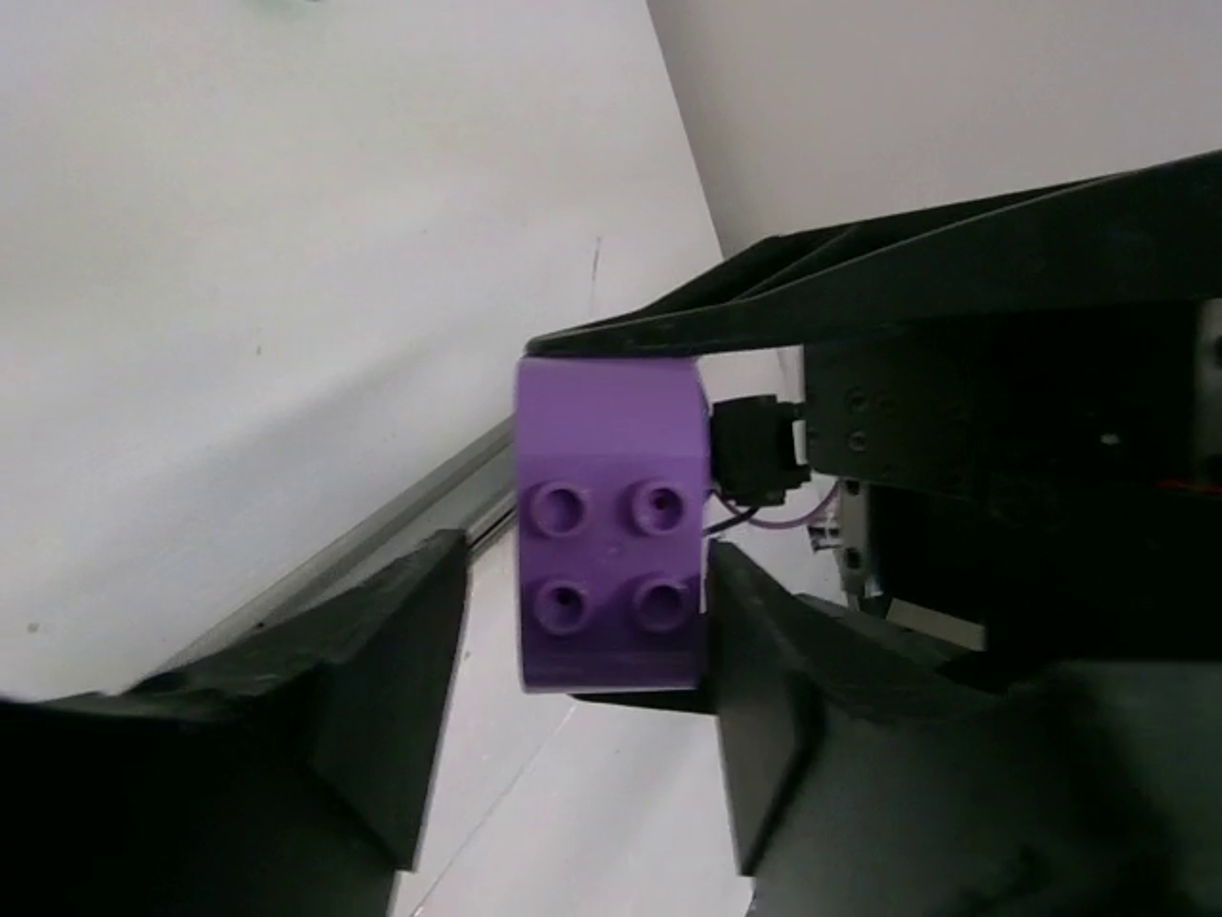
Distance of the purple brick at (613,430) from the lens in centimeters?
12 centimeters
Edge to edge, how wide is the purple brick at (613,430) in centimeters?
3 centimeters
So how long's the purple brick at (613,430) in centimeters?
6 centimeters
